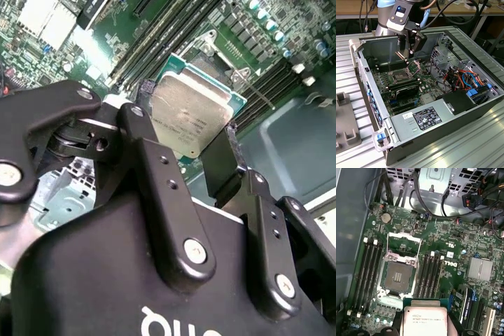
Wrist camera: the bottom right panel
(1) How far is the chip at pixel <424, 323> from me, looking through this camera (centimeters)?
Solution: 14.8 centimeters
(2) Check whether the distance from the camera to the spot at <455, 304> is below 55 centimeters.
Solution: Yes
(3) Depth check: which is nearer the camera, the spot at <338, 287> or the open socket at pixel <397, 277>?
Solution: The spot at <338, 287>
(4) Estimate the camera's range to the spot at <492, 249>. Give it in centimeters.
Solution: 33.6 centimeters
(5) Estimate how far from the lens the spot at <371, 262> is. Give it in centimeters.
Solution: 32.1 centimeters
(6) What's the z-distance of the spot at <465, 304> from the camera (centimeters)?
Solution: 25.7 centimeters
